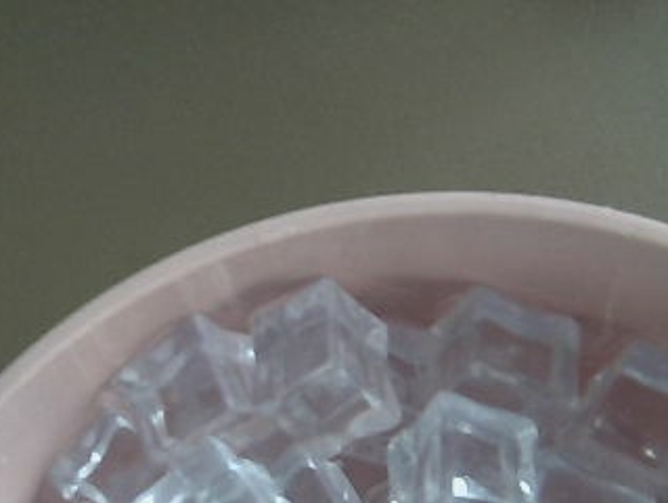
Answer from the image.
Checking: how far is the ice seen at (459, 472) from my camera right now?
190 millimetres
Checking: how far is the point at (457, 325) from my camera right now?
189 millimetres
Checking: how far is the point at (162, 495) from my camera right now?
184 millimetres
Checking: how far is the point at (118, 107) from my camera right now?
250 millimetres
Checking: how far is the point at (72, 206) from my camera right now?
247 millimetres
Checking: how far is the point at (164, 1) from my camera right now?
253 millimetres
